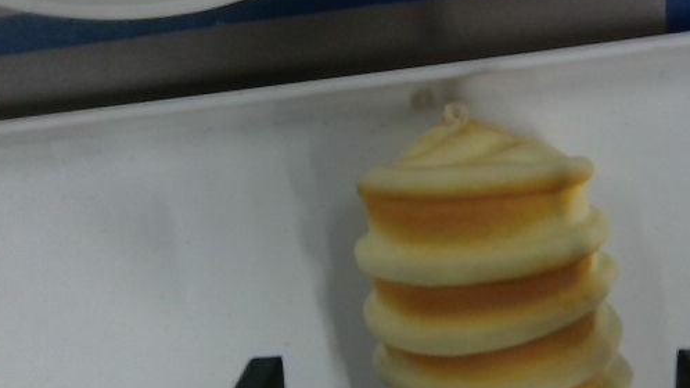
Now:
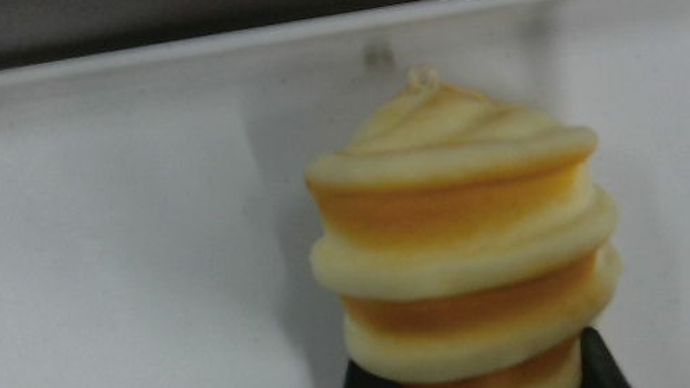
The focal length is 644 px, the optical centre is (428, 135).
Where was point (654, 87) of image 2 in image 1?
[626, 138]
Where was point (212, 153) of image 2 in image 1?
[263, 180]
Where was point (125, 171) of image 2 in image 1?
[190, 193]
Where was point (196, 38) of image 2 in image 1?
[257, 87]
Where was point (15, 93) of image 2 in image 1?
[107, 126]
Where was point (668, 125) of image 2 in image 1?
[637, 169]
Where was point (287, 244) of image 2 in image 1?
[319, 260]
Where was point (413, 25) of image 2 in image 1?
[432, 82]
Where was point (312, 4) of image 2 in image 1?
[352, 63]
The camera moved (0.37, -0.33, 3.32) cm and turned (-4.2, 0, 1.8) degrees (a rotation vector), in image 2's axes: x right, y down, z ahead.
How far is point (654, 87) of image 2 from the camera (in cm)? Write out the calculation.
Same point in image 1: (626, 138)
Lens distortion: small
Corrected for the turn = (626, 138) rotated by (4.2, 0, -1.8) degrees = (626, 84)
Shift in x = 626 - 654 = -28 px
Pixels from centre = 626 - 428 = 198 px
Depth = (focal length * move right - pixels from centre * move ahead) / shift = (644 * 0.37 - 198 * 3.32) / (-28) = (238.28 - 657.36) / (-28) = -419.08 / (-28) = 15.0 cm
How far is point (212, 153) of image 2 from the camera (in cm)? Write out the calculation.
Same point in image 1: (263, 180)
Lens distortion: small
Corrected for the turn = (263, 180) rotated by (4.2, 0, -1.8) degrees = (264, 138)
Shift in x = 264 - 212 = 52 px
Pixels from centre = 264 - 428 = -164 px
Depth = (focal length * move right - pixels from centre * move ahead) / shift = (644 * 0.37 - (-164) * 3.32) / 52 = (238.28 - (-544.48)) / 52 = 782.76 / 52 = 15.1 cm
